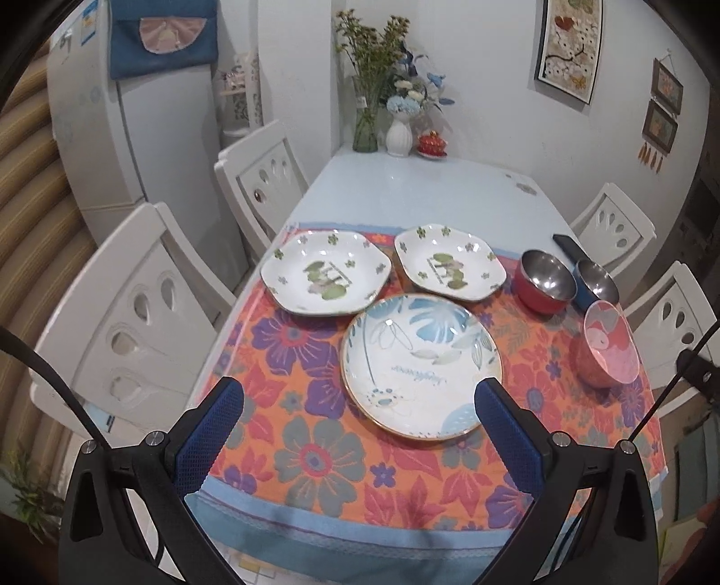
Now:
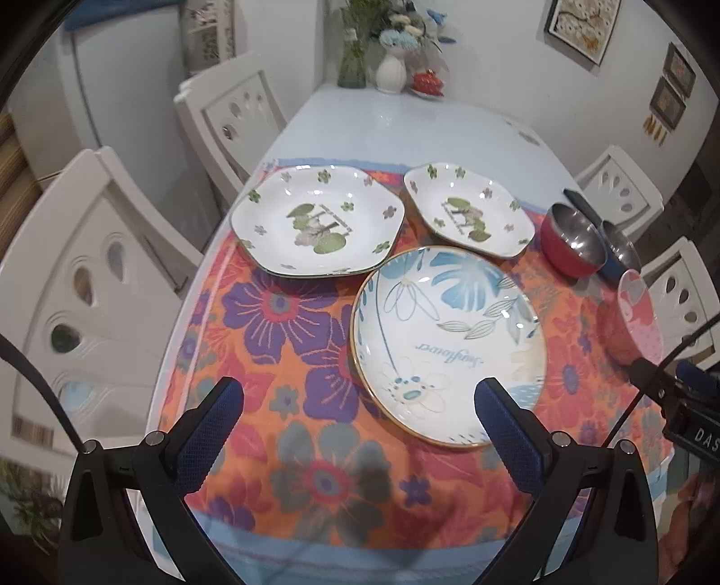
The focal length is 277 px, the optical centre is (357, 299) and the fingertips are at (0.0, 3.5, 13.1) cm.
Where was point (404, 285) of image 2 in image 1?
[387, 324]
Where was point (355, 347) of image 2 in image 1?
[343, 366]
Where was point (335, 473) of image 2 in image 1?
[322, 454]
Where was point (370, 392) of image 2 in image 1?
[353, 398]
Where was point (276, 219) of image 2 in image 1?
[295, 272]
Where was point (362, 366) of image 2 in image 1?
[347, 380]
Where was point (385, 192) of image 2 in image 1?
[379, 252]
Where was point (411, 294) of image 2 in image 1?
[392, 330]
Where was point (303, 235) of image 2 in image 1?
[314, 285]
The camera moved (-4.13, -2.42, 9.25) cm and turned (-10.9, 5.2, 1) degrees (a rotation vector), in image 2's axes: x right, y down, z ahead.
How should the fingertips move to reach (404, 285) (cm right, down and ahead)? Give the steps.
Match in image 1: (387, 324)
Lens distortion: small
Without the rotation = (387, 324) rotated by (10.9, -5.2, -1) degrees = (362, 271)
Parallax in x = 362 - 404 = -42 px
Pixels from centre = 362 - 357 = 5 px
Depth = (focal length · move right - pixels from centre · move ahead) / parallax = (277 · (-4.13) - 5 · 9.25) / (-42) = (-1144.01 - 46.25) / (-42) = -1190.26 / (-42) = 28.3 cm
Right of the camera = (x - centre x) · depth / focal length = (404 - 357) · 28.3 / 277 = 4.8 cm
Down from the camera = (y - centre y) · depth / focal length = (285 - 299) · 28.3 / 277 = -1.4 cm
Offset = (right, down, depth) - fingertips = (4.8, -1.4, 28.3) - (0.0, 3.5, 13.1) = (4.8, -4.9, 15.2) cm
Between the fingers? no
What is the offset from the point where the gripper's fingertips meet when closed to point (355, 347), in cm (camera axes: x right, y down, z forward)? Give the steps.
Match in image 1: (343, 366)
Lens distortion: small
Without the rotation = (343, 366) rotated by (10.9, -5.2, -1) degrees = (319, 313)
Parallax in x = 319 - 355 = -36 px
Pixels from centre = 319 - 357 = -38 px
Depth = (focal length · move right - pixels from centre · move ahead) / parallax = (277 · (-4.13) - (-38) · 9.25) / (-36) = (-1144.01 - (-351.5)) / (-36) = -792.51 / (-36) = 22.0 cm
Right of the camera = (x - centre x) · depth / focal length = (355 - 357) · 22.0 / 277 = -0.2 cm
Down from the camera = (y - centre y) · depth / focal length = (347 - 299) · 22.0 / 277 = 3.8 cm
Offset = (right, down, depth) - fingertips = (-0.2, 3.8, 22.0) - (0.0, 3.5, 13.1) = (-0.2, 0.3, 8.9) cm
Between the fingers? no
